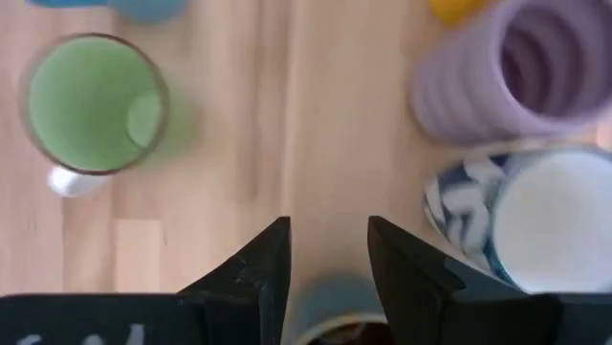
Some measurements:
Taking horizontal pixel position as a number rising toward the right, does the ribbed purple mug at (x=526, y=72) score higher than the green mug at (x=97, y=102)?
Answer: Yes
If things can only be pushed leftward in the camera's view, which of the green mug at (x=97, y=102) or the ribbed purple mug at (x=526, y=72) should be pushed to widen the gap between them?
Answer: The green mug
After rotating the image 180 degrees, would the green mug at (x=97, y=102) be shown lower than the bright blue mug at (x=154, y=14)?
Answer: No
